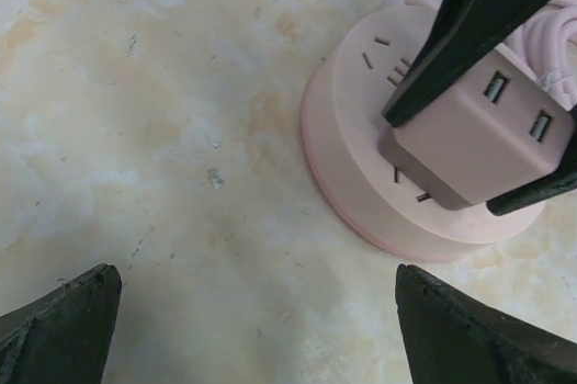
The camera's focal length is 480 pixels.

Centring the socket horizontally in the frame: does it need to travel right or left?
left
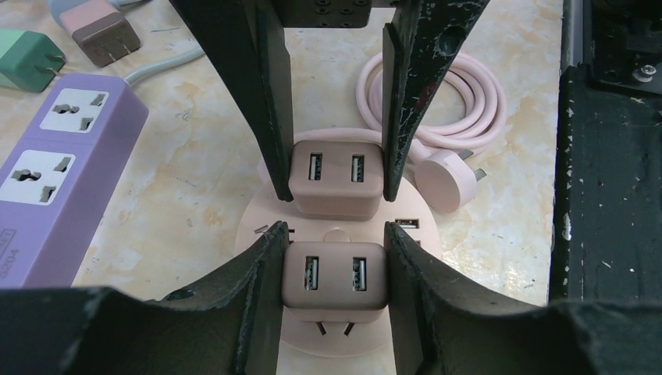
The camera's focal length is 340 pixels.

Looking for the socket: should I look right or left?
left
